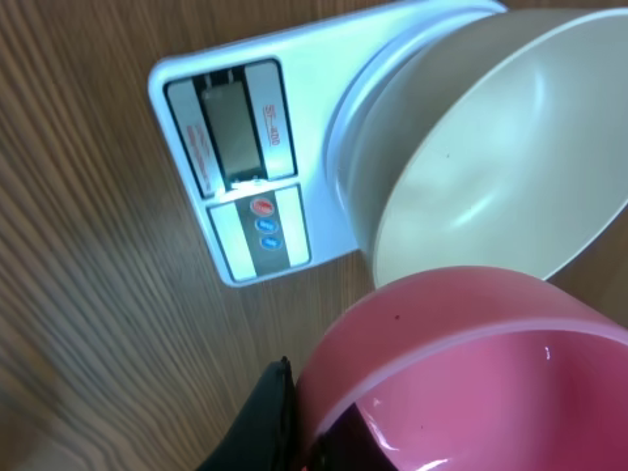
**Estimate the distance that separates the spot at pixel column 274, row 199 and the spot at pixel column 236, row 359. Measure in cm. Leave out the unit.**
17.9

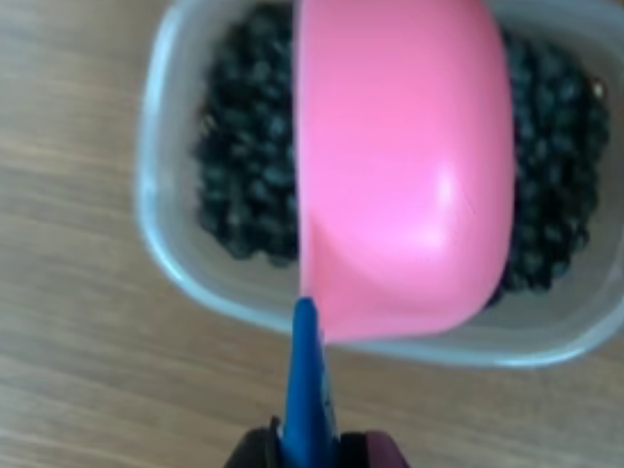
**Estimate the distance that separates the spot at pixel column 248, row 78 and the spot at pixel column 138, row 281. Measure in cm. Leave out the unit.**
11.5

